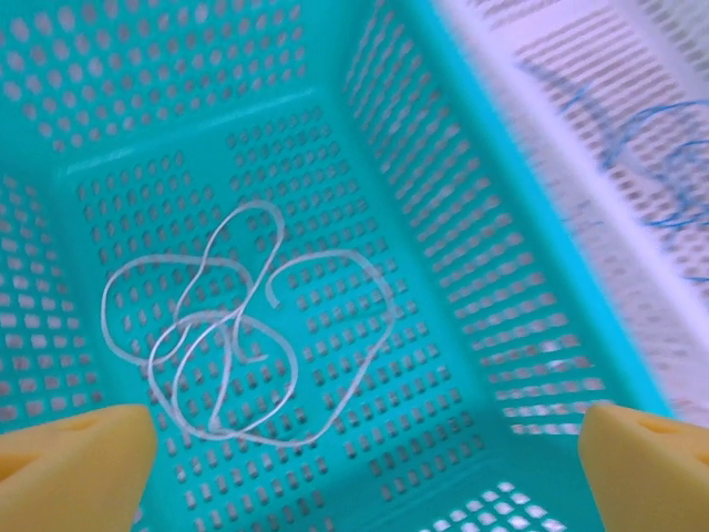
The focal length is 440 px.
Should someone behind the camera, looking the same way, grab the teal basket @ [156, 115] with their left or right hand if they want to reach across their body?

right

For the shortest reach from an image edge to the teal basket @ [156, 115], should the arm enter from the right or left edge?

left

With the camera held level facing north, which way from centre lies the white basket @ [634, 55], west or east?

east

